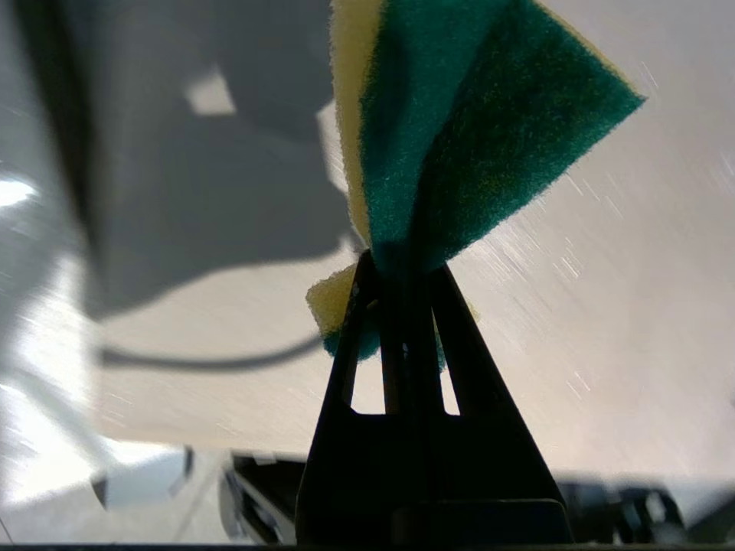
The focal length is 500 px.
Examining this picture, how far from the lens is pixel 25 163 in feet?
0.89

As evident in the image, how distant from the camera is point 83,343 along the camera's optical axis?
11.90 inches

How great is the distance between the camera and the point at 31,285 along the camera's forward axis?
0.28m

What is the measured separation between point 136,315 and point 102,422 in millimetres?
79

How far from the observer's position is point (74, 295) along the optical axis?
0.29m

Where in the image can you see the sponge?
[455,130]

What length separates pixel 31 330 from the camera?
0.945 feet

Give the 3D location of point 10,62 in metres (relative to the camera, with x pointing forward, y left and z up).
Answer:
(0.260, 0.190, 0.114)

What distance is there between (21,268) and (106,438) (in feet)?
0.41

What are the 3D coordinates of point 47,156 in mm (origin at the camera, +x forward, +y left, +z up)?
(277, 182, 68)

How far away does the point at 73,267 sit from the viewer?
291mm

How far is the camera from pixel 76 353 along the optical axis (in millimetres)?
302

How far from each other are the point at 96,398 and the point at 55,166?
0.15 meters

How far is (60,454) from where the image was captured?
31.6 centimetres
